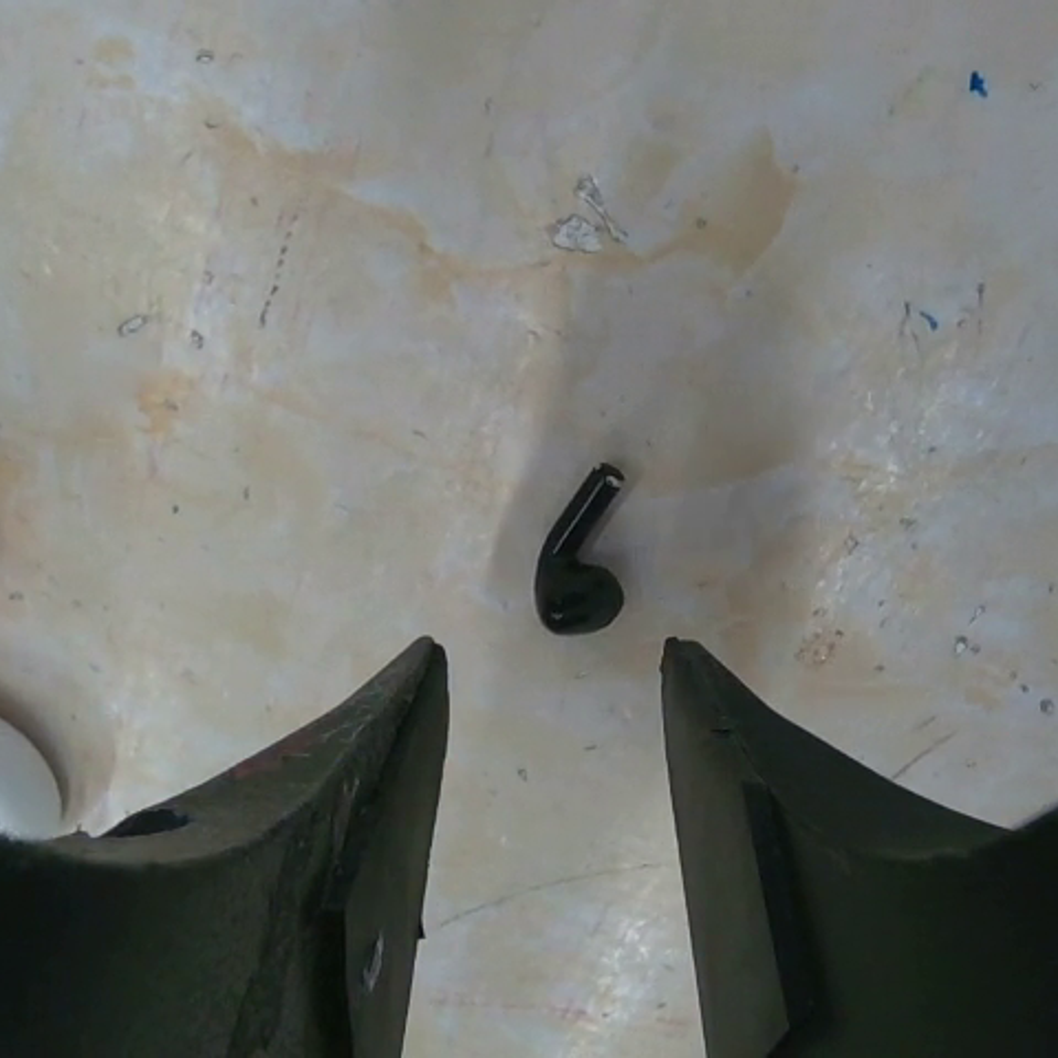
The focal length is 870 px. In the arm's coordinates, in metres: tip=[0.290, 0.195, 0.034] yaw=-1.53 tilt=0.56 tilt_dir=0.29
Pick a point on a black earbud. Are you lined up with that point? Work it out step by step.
Black earbud: at (578, 596)
Spot straight below the gripper: (571, 621)
Gap right in the picture ≈ 0.001 m
Gap up in the picture ≈ 0.005 m
Picture right, in the arm's axes = (cos(yaw), sin(yaw)) = (cos(-1.53), sin(-1.53)) = (0.041, -0.999)
Picture up, in the arm's axes = (-sin(yaw), cos(yaw)) = (0.999, 0.041)
Move = gap right × picture right + gap up × picture up = 0.001 × (0.041, -0.999) + 0.005 × (0.999, 0.041) = (0.005, -0.001) m
Goal = tip + move = (0.290, 0.195) + (0.005, -0.001) = (0.295, 0.194) m
Distance to move = √(0.005² + (-0.001)²) = 0.005 m
Lined up (within 0.02 m)? 0.005 < 0.02, so yes
